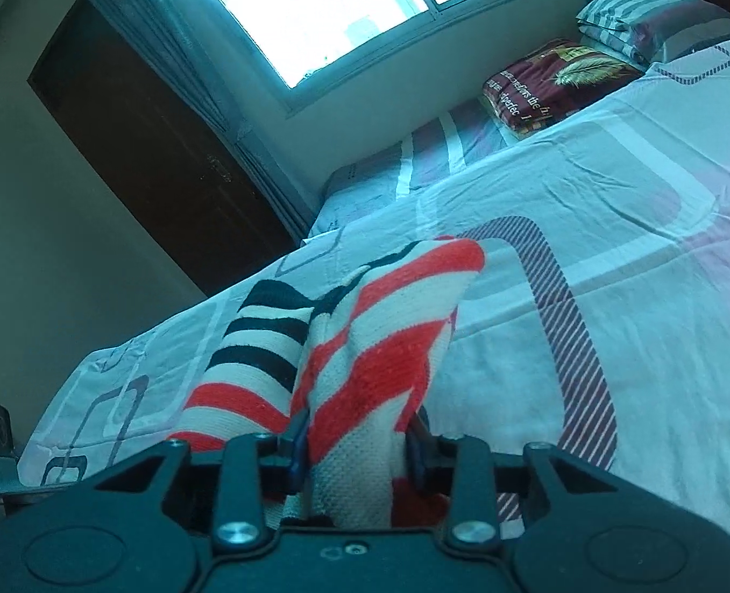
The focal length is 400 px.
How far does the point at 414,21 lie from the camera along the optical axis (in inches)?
57.24

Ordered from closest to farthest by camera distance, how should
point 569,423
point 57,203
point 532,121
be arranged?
point 569,423, point 532,121, point 57,203

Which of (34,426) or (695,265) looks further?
(34,426)

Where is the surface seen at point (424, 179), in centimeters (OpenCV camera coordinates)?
(19.2, -37.7, 124.6)

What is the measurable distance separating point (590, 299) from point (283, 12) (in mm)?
2053

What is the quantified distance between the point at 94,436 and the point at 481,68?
73.39 inches

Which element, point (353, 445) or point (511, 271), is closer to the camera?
point (353, 445)

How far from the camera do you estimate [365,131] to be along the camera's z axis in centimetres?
178.0

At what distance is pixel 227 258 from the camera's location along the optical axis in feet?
7.640

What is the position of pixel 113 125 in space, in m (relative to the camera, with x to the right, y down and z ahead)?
(-1.430, -1.014, 1.815)

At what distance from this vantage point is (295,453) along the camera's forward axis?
100 millimetres

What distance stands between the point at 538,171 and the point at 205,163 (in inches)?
78.51

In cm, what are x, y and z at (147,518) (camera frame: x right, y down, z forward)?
(-3.7, 3.7, 5.3)

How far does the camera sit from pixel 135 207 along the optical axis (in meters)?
2.170

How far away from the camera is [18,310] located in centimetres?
143.6

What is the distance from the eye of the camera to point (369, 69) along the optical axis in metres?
1.601

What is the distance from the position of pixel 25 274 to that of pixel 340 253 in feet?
6.627

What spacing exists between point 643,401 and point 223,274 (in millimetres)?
2484

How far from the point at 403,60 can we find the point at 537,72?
684 millimetres

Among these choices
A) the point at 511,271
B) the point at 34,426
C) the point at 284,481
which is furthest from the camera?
the point at 34,426

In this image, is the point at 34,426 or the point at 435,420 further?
the point at 34,426

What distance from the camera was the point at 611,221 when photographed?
25.2 centimetres

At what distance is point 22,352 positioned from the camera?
140.1cm
